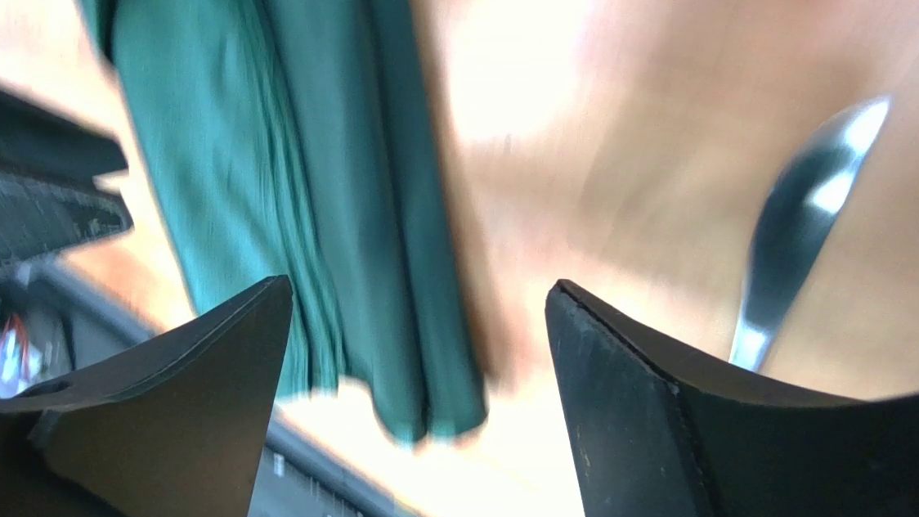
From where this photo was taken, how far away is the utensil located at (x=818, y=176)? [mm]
Around 124 mm.

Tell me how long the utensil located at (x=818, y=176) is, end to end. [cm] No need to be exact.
Around 7 cm.

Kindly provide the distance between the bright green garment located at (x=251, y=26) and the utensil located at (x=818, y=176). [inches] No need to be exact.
Around 7 in.

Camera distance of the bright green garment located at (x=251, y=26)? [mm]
Around 184 mm.

